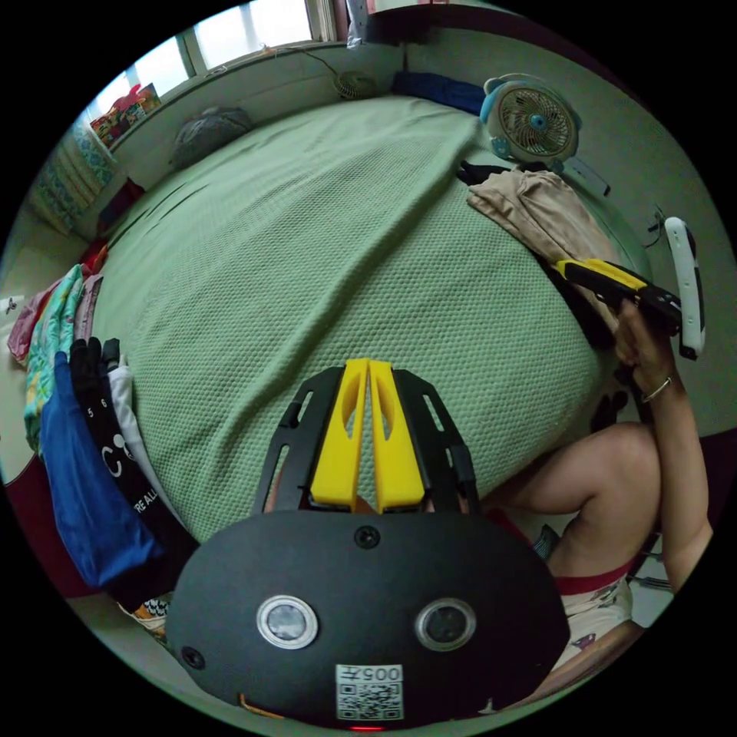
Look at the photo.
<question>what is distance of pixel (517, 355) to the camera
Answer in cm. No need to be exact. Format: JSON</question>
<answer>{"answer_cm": 21}</answer>
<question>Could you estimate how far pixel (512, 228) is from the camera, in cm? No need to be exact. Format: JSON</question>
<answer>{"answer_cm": 24}</answer>
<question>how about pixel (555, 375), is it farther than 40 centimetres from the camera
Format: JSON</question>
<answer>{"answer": false}</answer>
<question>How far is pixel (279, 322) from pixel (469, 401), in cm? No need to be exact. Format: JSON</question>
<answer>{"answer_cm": 22}</answer>
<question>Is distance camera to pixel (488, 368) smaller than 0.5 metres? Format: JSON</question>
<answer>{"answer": true}</answer>
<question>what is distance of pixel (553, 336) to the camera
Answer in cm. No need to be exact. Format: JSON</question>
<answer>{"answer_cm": 22}</answer>
